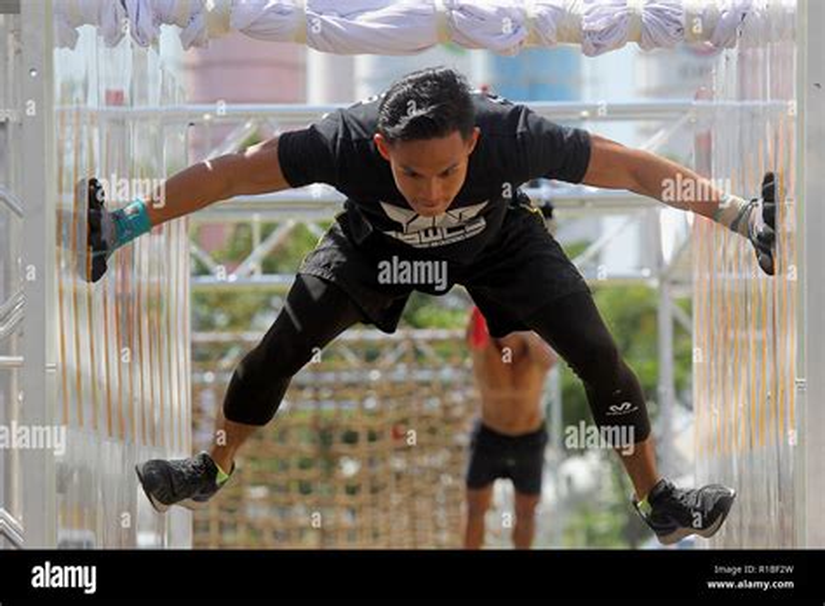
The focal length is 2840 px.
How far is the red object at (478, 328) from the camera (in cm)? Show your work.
Edges: (475, 307), (475, 349)
Physical size ≈ 18.7 cm
Apparent size = 349 - 307 = 42 px
Distance = focal length * physical size / apparent size = 2840 * 18.7 / 42 = 1264.5 cm
